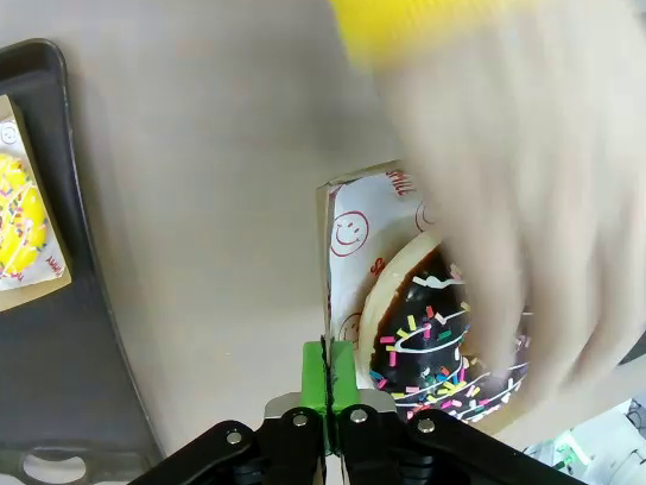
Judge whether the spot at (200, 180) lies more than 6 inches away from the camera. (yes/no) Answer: Yes
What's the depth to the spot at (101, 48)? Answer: 10.3 inches
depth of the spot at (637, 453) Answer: 20.9 inches
